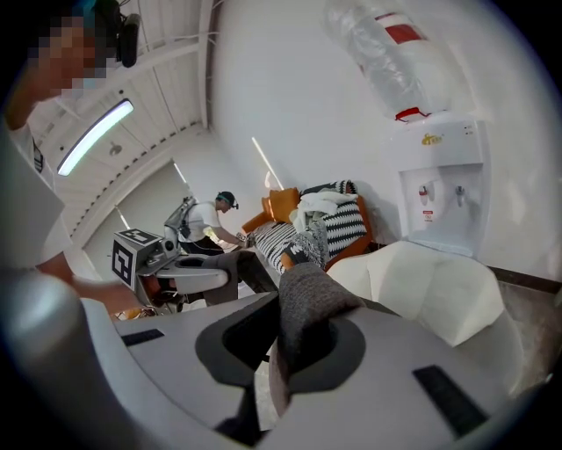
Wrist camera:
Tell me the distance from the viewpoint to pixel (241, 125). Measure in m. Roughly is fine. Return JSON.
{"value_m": 1.41}
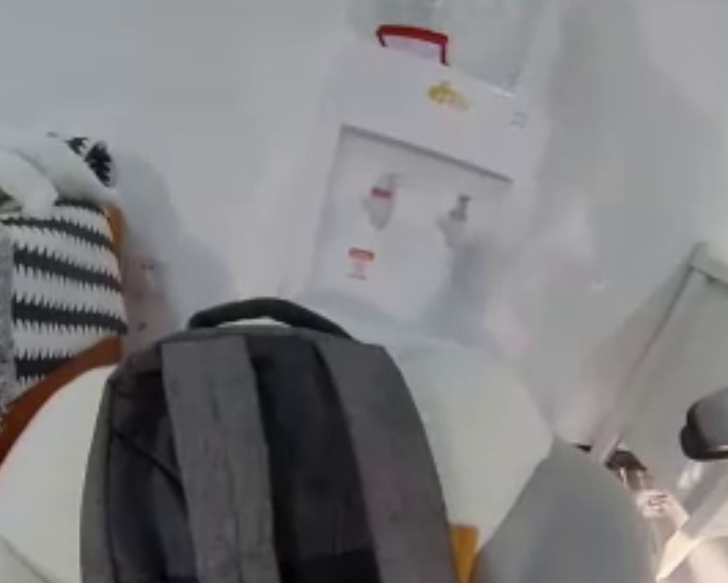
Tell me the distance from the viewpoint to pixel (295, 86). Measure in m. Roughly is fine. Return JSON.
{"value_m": 0.77}
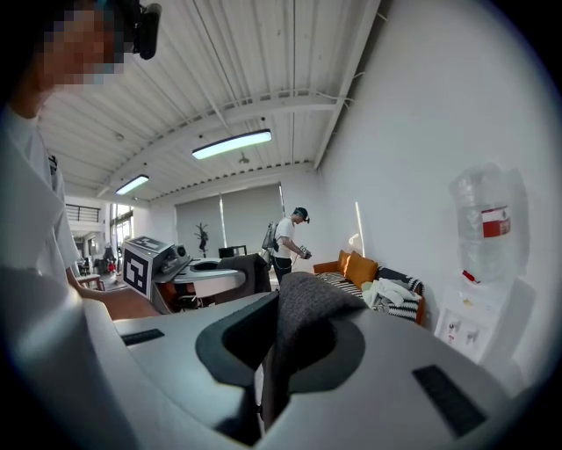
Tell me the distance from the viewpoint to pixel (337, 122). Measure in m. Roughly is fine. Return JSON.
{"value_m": 1.70}
